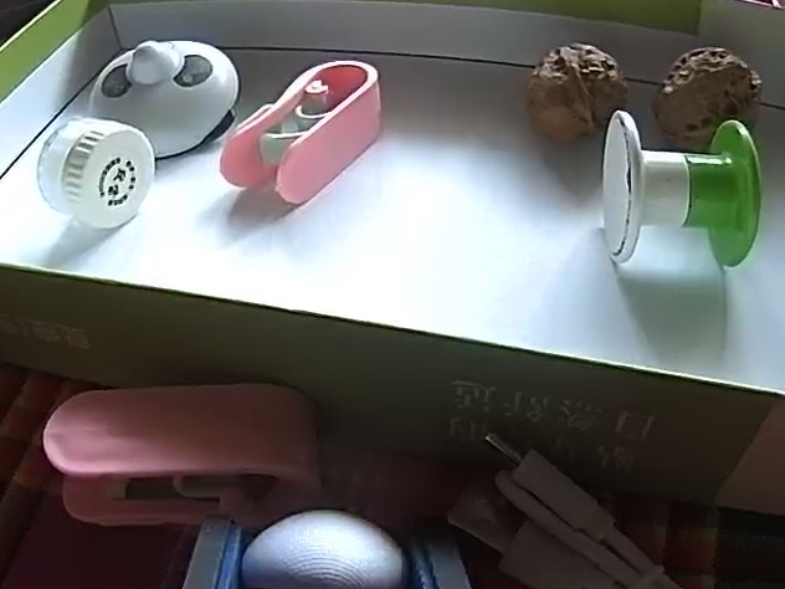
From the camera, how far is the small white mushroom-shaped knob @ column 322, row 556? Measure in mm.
Around 107 millimetres.

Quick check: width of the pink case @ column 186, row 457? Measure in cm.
Approximately 2.4 centimetres.

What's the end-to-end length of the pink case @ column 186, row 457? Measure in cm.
About 4.6 centimetres.

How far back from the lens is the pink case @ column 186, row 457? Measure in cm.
Around 12.5 centimetres.

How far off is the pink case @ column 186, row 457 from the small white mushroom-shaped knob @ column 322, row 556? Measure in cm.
It's about 3.1 centimetres.

